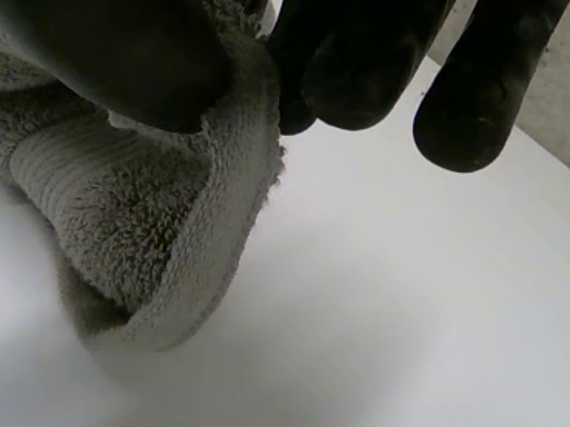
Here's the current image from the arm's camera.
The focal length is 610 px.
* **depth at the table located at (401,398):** 8.9 inches
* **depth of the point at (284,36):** 5.3 inches
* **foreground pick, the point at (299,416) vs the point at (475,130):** the point at (475,130)
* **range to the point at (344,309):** 9.8 inches
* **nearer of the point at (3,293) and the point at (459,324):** the point at (3,293)
